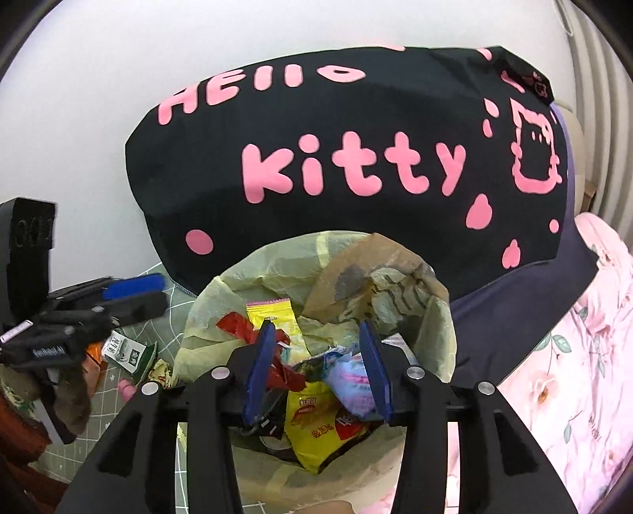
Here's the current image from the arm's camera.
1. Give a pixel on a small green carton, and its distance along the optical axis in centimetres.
(130, 352), 28.8 centimeters
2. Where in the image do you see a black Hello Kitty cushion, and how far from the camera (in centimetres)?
(356, 158), 24.3 centimeters
